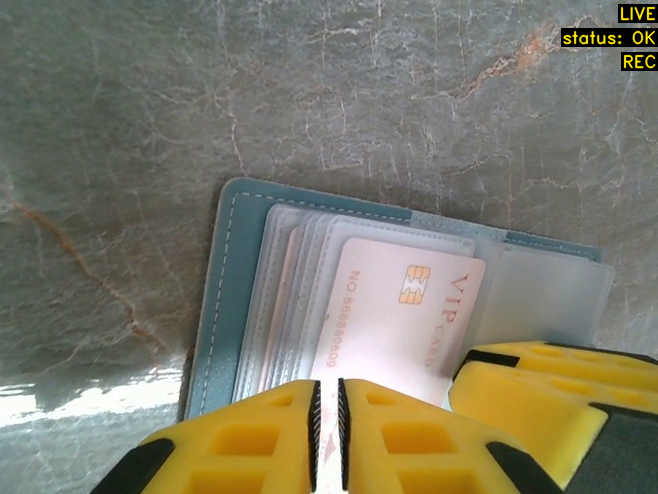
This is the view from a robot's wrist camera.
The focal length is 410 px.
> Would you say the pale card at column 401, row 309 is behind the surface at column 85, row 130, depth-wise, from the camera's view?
Yes.
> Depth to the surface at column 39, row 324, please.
Roughly 8.7 cm.
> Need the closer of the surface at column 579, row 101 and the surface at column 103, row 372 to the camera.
Going with the surface at column 103, row 372.
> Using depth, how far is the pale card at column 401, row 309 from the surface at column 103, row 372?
Around 7.9 cm.
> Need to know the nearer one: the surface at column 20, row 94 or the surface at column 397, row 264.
That would be the surface at column 20, row 94.
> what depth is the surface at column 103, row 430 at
Roughly 9.9 cm from the viewpoint.
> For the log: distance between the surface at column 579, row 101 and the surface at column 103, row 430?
I get 19.1 cm.
